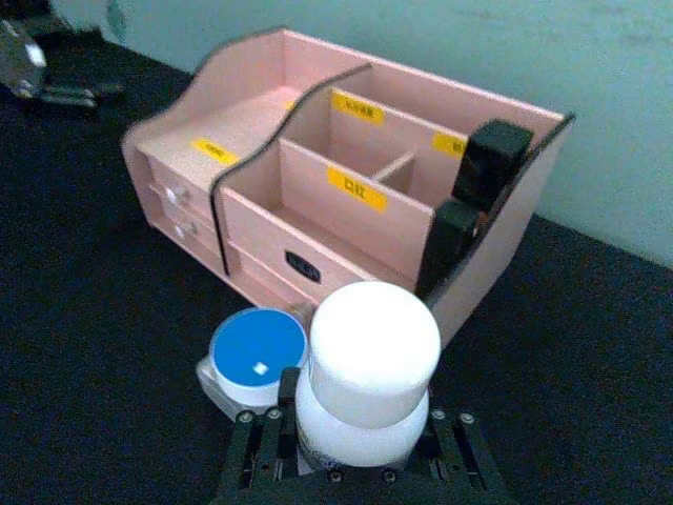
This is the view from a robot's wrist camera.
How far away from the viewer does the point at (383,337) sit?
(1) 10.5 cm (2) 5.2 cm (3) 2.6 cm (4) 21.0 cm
1
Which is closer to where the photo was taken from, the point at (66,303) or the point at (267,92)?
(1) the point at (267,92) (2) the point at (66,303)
2
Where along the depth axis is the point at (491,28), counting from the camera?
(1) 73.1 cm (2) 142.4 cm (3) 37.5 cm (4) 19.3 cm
3
